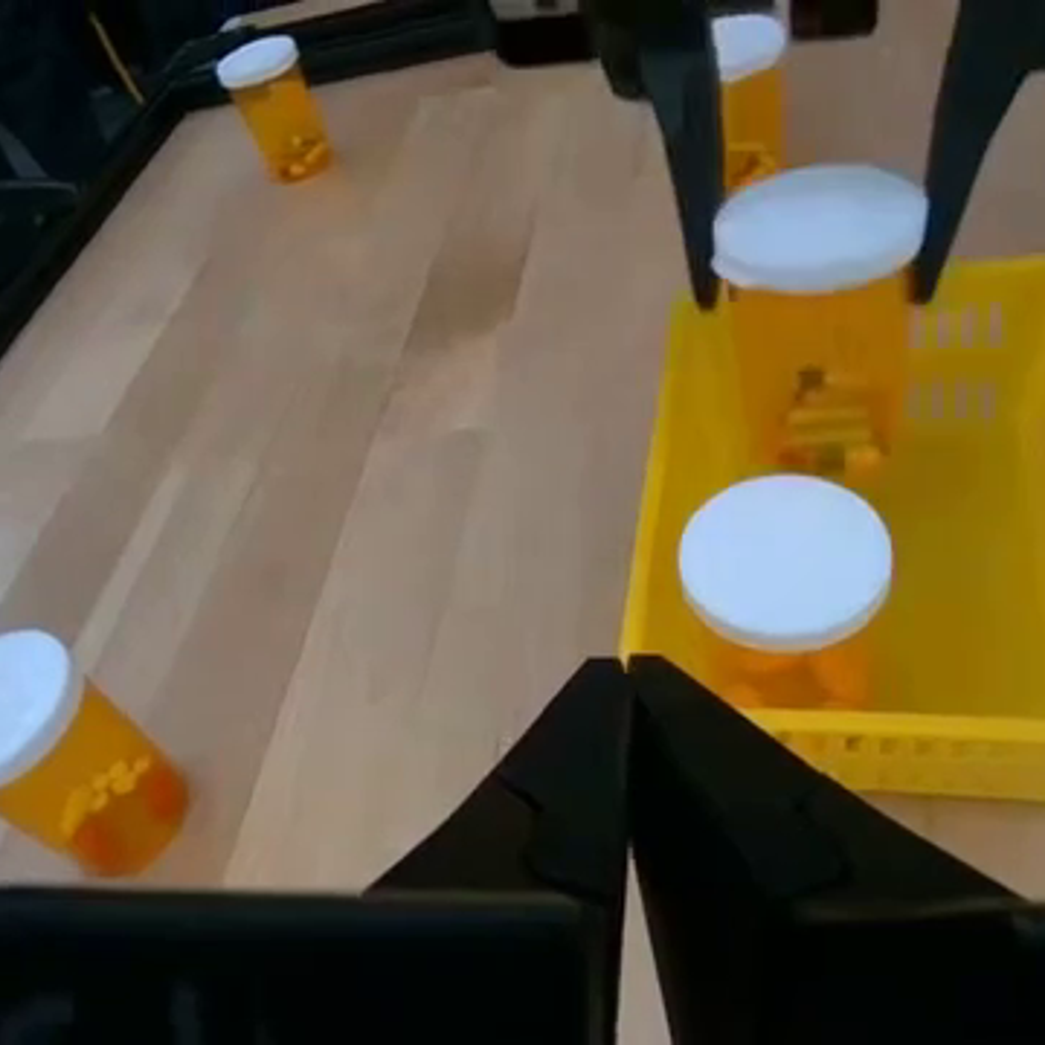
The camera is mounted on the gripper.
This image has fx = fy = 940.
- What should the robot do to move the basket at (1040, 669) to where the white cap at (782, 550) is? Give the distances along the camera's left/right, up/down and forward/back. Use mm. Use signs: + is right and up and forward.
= [-77, +31, -35]
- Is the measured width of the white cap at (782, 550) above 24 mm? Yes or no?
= yes
